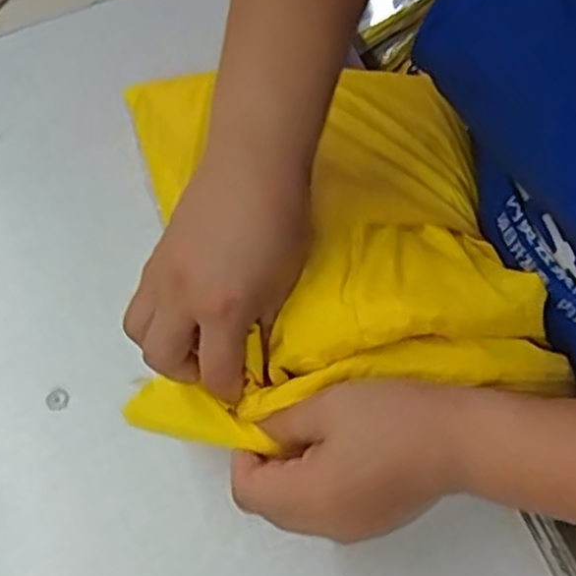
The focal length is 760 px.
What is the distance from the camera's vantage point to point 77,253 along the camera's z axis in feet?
1.86

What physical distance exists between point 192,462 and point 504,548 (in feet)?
0.63

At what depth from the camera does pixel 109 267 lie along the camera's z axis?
558 millimetres

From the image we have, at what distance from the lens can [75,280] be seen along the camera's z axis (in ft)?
1.83

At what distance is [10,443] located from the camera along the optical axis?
1.624 ft

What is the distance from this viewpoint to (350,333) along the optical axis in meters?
0.38

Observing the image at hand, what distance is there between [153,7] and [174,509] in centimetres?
44.4

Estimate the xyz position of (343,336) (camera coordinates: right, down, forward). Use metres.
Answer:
(0.027, 0.024, 0.377)

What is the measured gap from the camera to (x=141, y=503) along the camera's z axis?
0.47 meters

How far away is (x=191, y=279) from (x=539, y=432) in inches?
6.82

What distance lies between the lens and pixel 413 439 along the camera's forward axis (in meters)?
0.34

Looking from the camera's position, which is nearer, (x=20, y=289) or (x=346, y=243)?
(x=346, y=243)

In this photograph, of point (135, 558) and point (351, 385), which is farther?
point (135, 558)

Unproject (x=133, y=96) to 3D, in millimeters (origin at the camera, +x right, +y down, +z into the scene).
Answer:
(-115, -142, 553)

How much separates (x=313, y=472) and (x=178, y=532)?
14.9cm

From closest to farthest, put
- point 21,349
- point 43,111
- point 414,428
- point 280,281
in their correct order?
point 414,428, point 280,281, point 21,349, point 43,111

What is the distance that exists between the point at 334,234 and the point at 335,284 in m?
0.04

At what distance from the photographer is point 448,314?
37.3 centimetres

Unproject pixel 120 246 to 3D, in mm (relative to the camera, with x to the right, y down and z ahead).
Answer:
(-126, -31, 566)

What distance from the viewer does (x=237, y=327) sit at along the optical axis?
37.2 cm

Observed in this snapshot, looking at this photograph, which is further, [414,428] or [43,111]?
[43,111]

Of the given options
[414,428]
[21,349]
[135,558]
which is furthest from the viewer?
[21,349]

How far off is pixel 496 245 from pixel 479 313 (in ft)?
0.20
